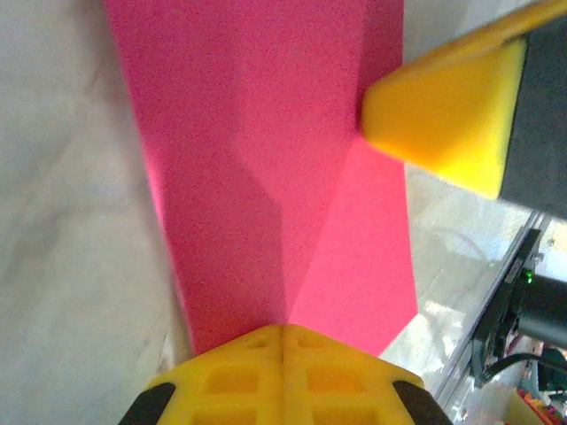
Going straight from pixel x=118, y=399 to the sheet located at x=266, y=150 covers 5.8 cm.
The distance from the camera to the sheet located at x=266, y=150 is 7.8 cm.
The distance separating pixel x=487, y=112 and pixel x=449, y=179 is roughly 1.8 cm.
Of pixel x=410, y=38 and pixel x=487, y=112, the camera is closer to pixel x=487, y=112.
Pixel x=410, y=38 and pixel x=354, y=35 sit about 3.4 cm from each other.
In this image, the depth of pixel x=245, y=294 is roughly 8.2 cm.
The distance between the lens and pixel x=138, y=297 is 6.4 cm.
